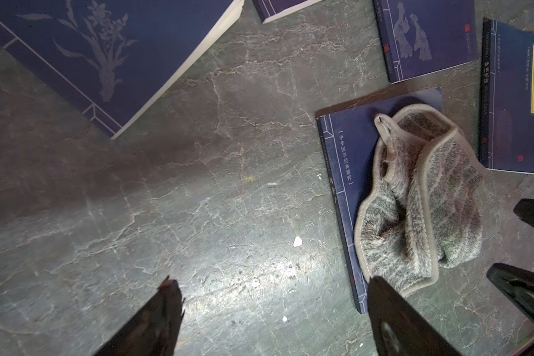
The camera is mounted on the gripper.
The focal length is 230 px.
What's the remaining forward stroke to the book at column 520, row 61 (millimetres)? 281
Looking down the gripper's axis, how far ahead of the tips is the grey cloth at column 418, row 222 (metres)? 0.098
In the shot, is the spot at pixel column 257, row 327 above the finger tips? no
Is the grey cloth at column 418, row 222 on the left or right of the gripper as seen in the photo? right
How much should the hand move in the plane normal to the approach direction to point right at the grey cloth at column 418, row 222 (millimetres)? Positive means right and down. (131, 53)
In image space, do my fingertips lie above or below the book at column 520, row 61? below
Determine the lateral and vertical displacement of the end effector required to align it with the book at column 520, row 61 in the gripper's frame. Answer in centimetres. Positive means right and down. (34.5, -5.8)
